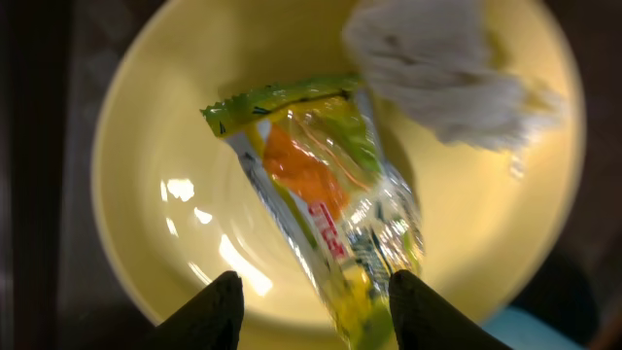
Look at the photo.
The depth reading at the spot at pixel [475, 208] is 15.1 centimetres.
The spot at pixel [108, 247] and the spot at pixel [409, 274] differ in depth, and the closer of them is the spot at pixel [409, 274].
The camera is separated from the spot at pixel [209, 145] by 12.9 centimetres.
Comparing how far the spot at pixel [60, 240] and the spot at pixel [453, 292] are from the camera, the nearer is the spot at pixel [60, 240].
